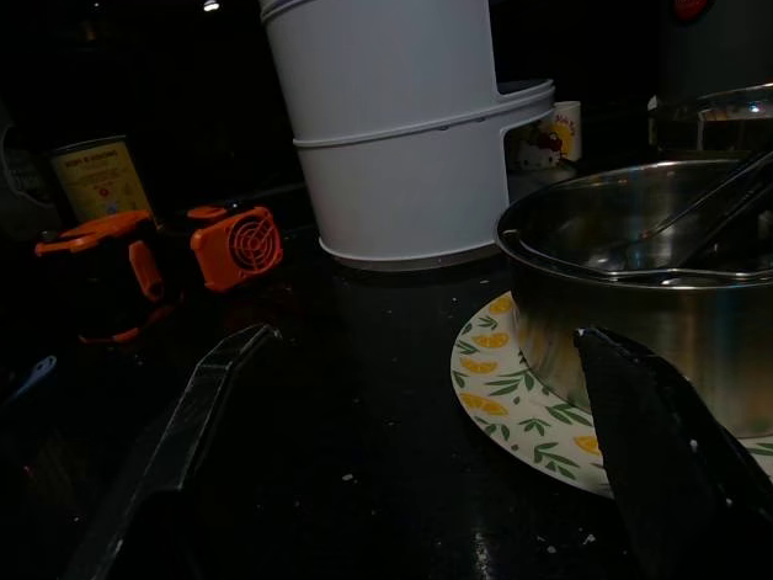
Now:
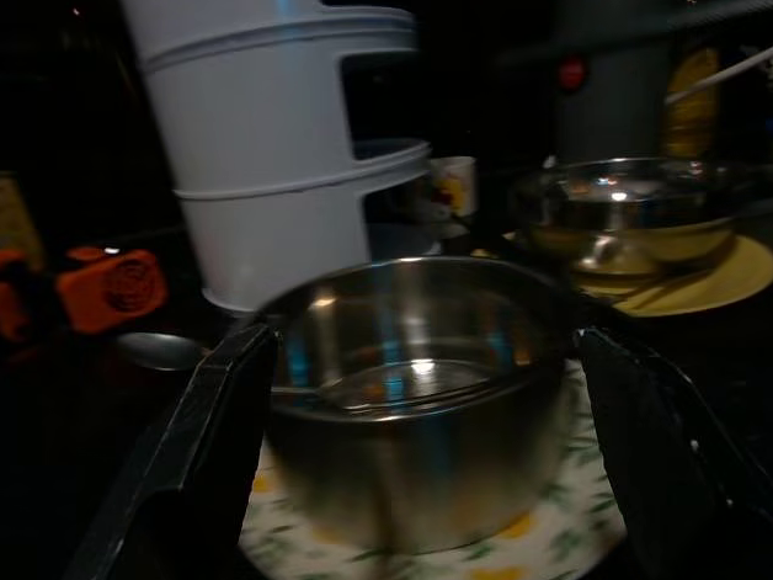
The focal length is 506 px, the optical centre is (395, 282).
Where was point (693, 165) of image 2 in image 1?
out of view
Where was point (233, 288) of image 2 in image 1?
[364, 238]
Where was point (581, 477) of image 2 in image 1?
out of view
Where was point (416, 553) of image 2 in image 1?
hidden
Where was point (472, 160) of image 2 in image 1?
[577, 104]
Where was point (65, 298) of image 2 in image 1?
[197, 256]
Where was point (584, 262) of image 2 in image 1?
hidden
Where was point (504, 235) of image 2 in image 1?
hidden
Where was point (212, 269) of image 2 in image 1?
[340, 219]
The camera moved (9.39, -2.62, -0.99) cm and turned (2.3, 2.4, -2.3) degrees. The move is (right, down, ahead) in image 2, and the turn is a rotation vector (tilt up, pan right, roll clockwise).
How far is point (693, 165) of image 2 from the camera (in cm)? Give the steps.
Same point in image 1: out of view, so can't triangulate
Depth by eye ≈ 40.5 cm
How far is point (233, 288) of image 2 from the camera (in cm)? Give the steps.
Same point in image 1: (364, 238)
Lens distortion: small
Corrected for the turn = (364, 238) rotated by (-2.3, -2.4, 2.3) degrees = (344, 257)
Parallax in x = 344 - 233 = 111 px
Pixels from centre = 344 - 395 = -51 px
Depth = (focal length * move right - pixels from centre * move ahead) / parallax = (506 * 9.39 - (-51) * (-0.99)) / 111 = (4751.34 - 50.49) / 111 = 4700.85 / 111 = 42.4 cm
